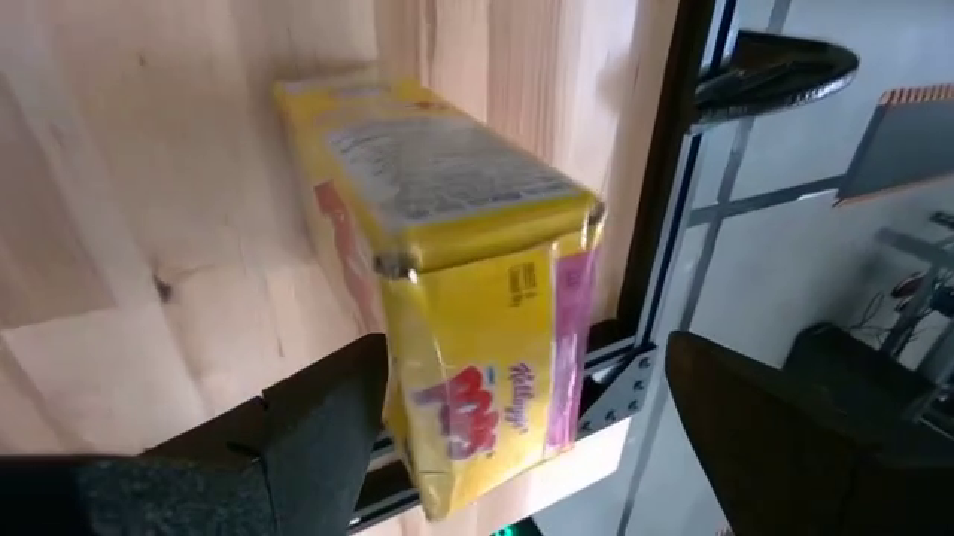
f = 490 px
(1) Exercise: find the lateral displacement from the fingertips to the yellow box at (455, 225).
Solution: Left 0.015 metres.
(2) From the end effector's own viewpoint, up or down to point at the yellow box?
a. up b. down
Solution: a. up
(3) The yellow box — depth?
a. 0.079 metres b. 0.032 metres c. 0.050 metres d. 0.020 metres
Solution: a. 0.079 metres
